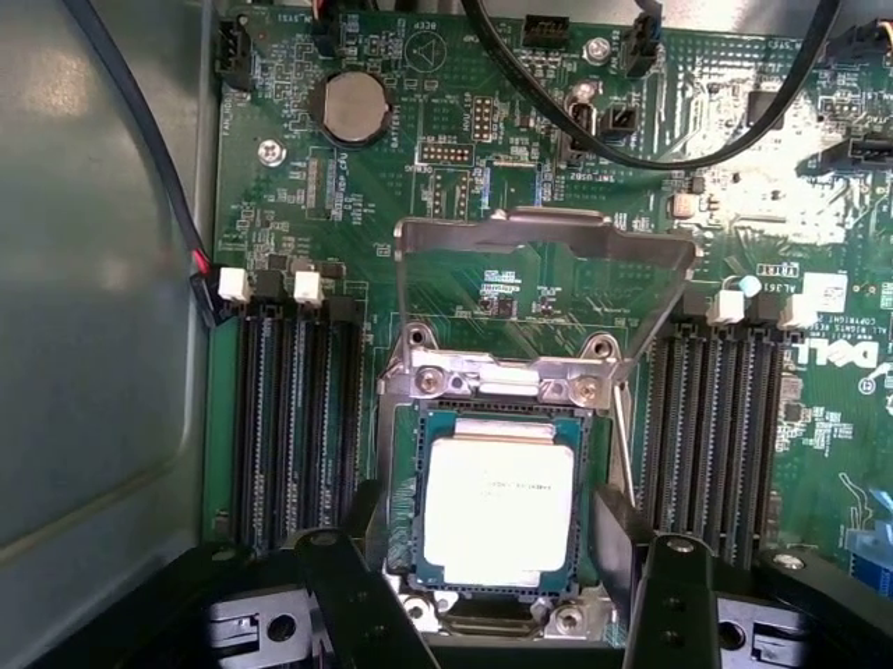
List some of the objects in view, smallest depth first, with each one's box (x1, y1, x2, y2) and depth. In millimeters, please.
1. silver screw: [773, 553, 805, 570]; 92 mm
2. silver screw: [310, 531, 338, 546]; 96 mm
3. black cable: [63, 0, 209, 273]; 118 mm
4. black cable: [462, 0, 843, 171]; 147 mm
5. black connector: [822, 18, 893, 64]; 149 mm
6. black connector: [620, 13, 663, 79]; 150 mm
7. black connector: [215, 17, 253, 92]; 155 mm
8. black connector: [190, 265, 233, 329]; 156 mm
9. black connector: [599, 105, 638, 142]; 157 mm
10. black connector: [522, 15, 569, 49]; 159 mm
11. silver screw: [416, 368, 444, 393]; 161 mm
12. black memory slot: [333, 323, 361, 521]; 161 mm
13. silver screw: [583, 38, 611, 66]; 162 mm
14. black memory slot: [639, 339, 671, 527]; 163 mm
15. black memory slot: [654, 339, 688, 531]; 164 mm
16. silver screw: [258, 139, 286, 167]; 164 mm
17. black memory slot: [673, 334, 706, 532]; 164 mm
18. green motherboard: [204, 6, 893, 567]; 164 mm

